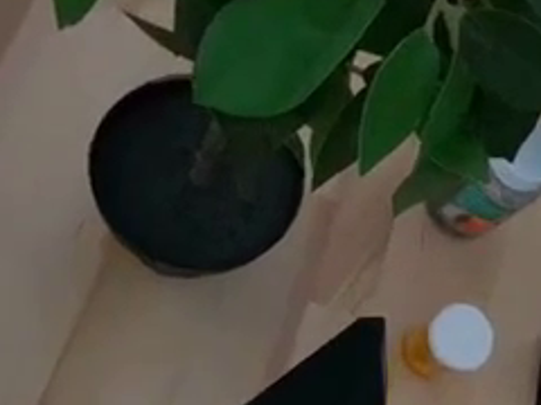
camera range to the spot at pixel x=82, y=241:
51.6 centimetres.
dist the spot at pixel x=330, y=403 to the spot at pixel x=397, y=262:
49.1 centimetres.
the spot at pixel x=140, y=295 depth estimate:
51.1 centimetres.
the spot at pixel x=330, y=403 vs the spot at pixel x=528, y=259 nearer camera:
The spot at pixel x=330, y=403.
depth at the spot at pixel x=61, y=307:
49.9 centimetres.
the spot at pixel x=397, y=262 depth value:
55.7 centimetres.
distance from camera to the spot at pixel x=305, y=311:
52.9 centimetres.
